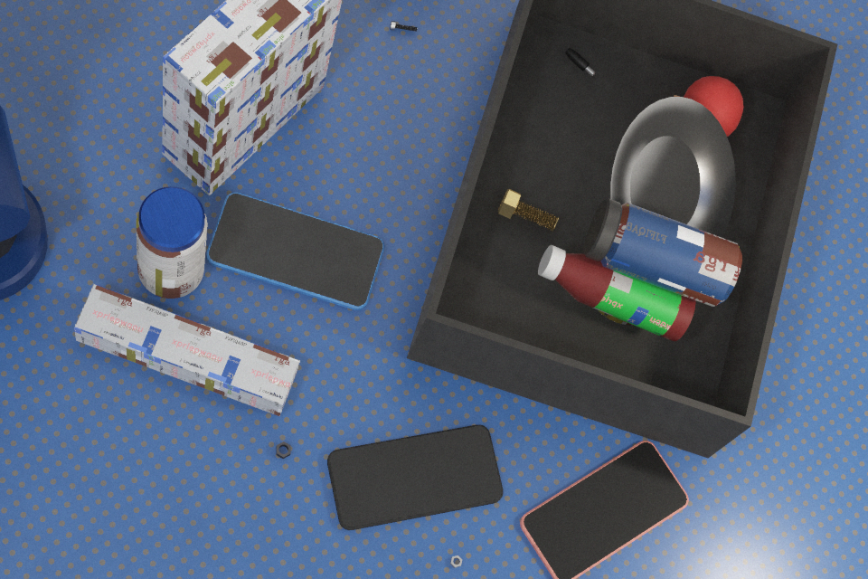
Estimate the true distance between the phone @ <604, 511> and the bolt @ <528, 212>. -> 1.0 feet
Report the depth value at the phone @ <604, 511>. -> 4.9 feet
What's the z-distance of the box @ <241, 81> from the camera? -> 4.5 feet
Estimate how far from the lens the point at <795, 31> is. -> 5.2 feet
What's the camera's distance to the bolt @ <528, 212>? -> 5.2 feet
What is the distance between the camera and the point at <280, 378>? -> 4.8 feet
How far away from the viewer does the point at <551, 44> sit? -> 5.4 feet
